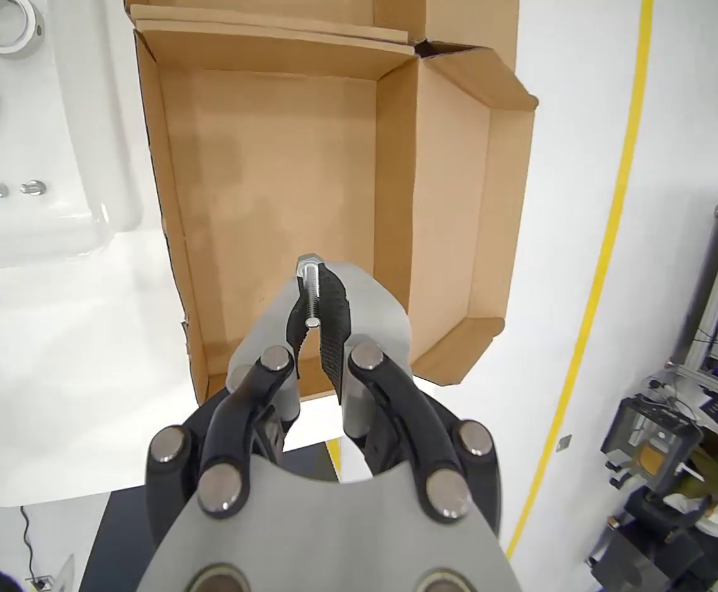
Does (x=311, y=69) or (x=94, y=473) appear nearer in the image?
(x=311, y=69)

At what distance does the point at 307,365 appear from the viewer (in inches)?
14.07

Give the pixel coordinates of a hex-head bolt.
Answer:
(311, 294)

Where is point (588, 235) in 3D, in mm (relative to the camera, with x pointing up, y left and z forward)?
(296, -1123, 1506)

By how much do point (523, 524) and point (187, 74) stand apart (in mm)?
3139

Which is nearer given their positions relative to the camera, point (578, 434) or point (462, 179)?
point (462, 179)

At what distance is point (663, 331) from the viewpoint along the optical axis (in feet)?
6.769

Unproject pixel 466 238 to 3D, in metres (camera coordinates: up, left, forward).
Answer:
(0.079, -0.144, 0.422)

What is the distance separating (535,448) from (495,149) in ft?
7.083

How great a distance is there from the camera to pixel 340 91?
28.9cm

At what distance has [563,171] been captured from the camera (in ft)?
4.345

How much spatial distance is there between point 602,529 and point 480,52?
436.8cm

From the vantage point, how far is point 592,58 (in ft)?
3.889

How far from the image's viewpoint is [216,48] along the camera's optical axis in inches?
8.24

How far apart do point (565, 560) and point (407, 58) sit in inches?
170.74

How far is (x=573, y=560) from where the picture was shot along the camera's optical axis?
9.888 ft

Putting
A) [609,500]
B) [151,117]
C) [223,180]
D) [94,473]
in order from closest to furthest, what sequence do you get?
[151,117]
[223,180]
[94,473]
[609,500]

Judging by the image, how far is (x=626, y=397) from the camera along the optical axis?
2172 mm
